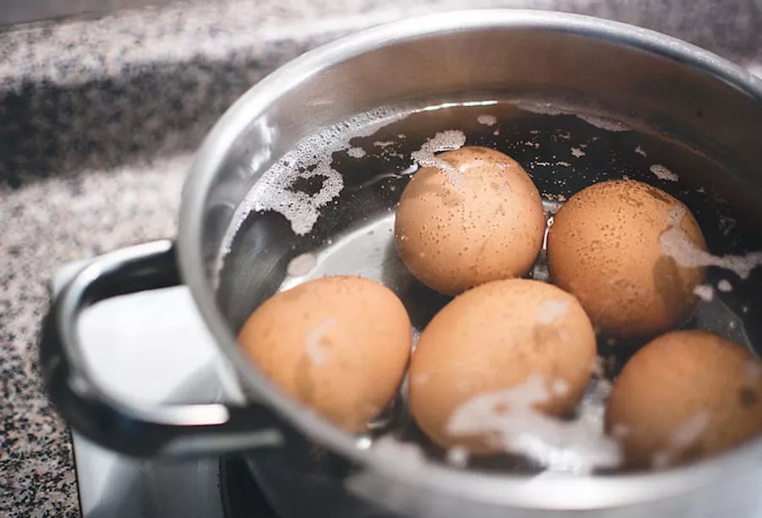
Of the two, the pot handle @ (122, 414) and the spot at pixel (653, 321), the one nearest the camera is the pot handle @ (122, 414).
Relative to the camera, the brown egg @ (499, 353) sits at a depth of 12.5 inches.
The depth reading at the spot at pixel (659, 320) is 13.7 inches.
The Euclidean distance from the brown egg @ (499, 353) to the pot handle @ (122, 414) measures 4.2 inches.
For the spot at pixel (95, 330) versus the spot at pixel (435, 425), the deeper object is the spot at pixel (95, 330).
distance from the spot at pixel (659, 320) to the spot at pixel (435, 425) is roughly 3.2 inches
